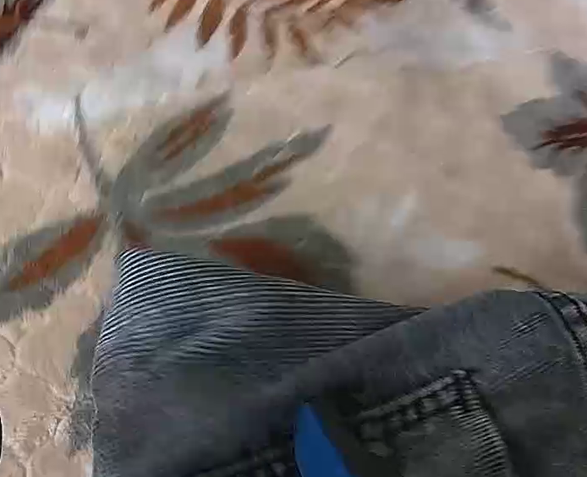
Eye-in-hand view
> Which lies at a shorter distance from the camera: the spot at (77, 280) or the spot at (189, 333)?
the spot at (189, 333)
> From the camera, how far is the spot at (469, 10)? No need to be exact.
314mm
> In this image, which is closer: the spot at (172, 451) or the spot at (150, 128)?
the spot at (172, 451)
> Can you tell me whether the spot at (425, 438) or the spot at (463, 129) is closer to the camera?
the spot at (425, 438)
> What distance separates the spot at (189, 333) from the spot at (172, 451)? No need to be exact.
30mm
